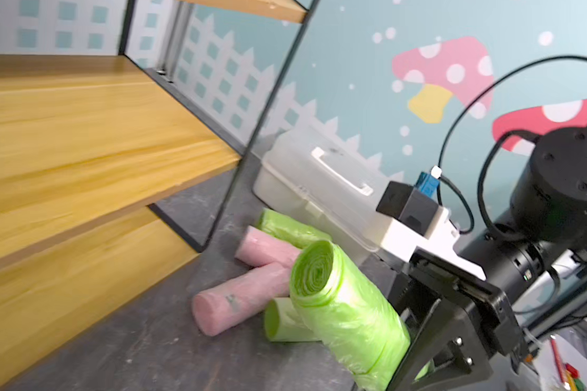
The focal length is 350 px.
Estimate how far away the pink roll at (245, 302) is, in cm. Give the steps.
True size: about 5.1 cm
Edge pixels: (235, 278), (252, 316)
Size in pixels = sqrt((252 - 235)^2 + (316 - 278)^2) = 42 px
Depth = focal length * true size / size in pixels = 350 * 5.1 / 42 = 42.5 cm
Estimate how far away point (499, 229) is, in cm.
29.8
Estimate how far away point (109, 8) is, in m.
0.680
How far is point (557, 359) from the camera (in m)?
0.871
